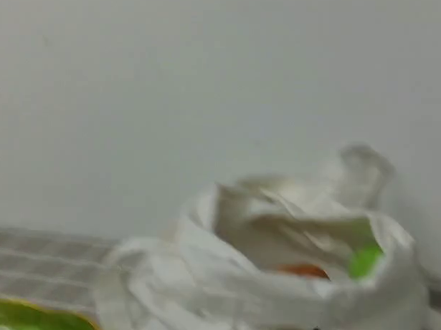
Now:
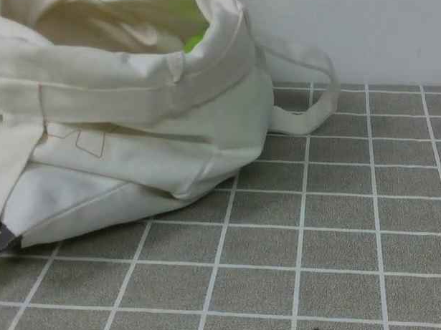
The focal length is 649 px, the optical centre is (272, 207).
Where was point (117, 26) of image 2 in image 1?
[300, 233]
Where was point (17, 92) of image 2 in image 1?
[221, 300]
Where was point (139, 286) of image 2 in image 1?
out of view
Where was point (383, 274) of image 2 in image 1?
out of view
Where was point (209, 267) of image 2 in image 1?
out of view
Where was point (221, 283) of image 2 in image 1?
out of view
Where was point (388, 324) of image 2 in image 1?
out of view
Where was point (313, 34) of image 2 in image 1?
out of view
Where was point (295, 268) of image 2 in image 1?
out of view
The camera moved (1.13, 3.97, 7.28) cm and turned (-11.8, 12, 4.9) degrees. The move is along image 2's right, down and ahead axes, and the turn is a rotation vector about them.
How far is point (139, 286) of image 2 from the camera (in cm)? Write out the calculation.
Match in image 1: out of view, so can't triangulate
Depth by eye ~ 34.7 cm
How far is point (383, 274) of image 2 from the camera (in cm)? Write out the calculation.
Match in image 1: out of view, so can't triangulate
Depth by eye ~ 35.9 cm
